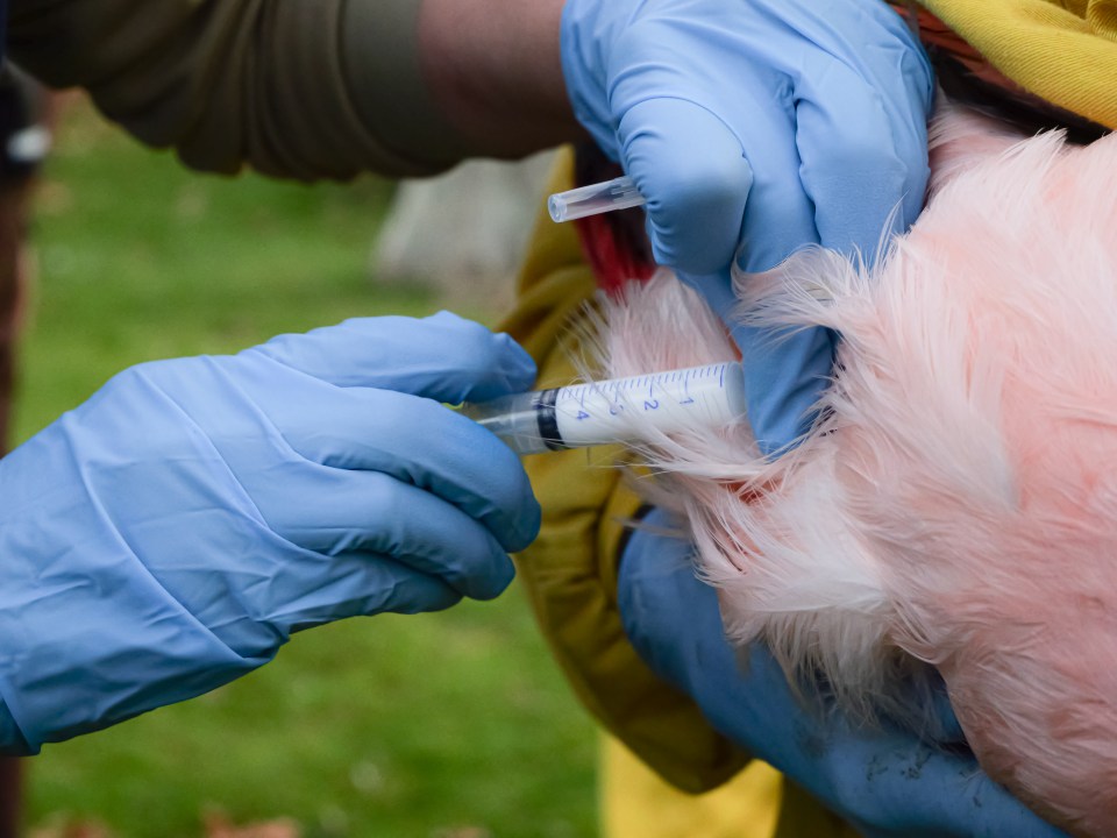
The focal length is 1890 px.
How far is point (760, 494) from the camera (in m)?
0.44
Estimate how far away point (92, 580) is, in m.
0.45
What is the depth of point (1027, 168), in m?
0.42
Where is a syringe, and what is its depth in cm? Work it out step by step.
Location: (616, 409)
Endpoints: (471, 418), (744, 390)
Span in the image = √((744 − 471)² + (418 − 390)²) = 274 px
Actual span ≈ 6.7 cm
Distance from the camera = focal length × actual span / span in the image = 1890 × 6.7 / 274 = 46.2 cm
